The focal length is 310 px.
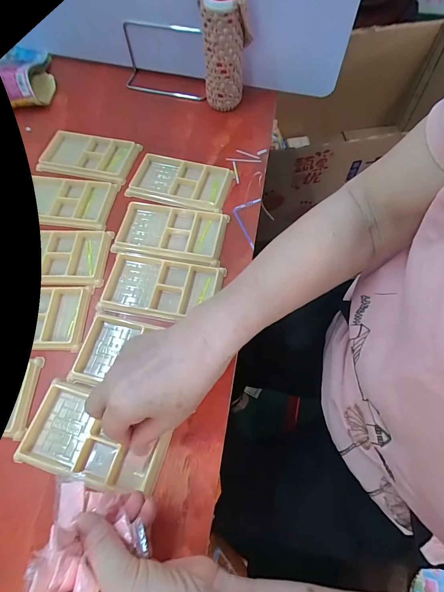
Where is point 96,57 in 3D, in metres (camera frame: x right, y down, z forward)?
(-0.233, -0.443, 0.582)

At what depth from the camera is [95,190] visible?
443 millimetres

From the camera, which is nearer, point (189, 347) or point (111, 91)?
point (189, 347)

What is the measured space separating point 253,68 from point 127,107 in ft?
0.704

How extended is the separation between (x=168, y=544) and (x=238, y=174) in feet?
1.431

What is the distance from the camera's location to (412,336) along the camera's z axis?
23.9 centimetres

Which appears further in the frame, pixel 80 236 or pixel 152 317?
pixel 80 236

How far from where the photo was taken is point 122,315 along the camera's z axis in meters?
0.363

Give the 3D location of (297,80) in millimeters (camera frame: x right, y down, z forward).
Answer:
(120, -340, 495)

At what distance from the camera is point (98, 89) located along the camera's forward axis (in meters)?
0.528

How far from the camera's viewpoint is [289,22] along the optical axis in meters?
0.361

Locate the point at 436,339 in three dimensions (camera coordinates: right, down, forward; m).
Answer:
(0.142, 0.029, 0.207)

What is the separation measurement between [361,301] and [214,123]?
14.00 inches

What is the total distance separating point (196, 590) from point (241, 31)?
599mm

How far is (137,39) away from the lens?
532mm

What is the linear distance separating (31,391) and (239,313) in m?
0.241

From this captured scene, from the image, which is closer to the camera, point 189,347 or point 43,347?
point 189,347

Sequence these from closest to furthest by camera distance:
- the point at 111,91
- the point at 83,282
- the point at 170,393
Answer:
1. the point at 170,393
2. the point at 83,282
3. the point at 111,91

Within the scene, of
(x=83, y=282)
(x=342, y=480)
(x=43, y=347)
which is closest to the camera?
(x=43, y=347)

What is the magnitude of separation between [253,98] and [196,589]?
2.047ft

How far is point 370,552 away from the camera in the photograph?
1.219 feet

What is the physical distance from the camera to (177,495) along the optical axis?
0.286 metres

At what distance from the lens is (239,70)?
0.472m
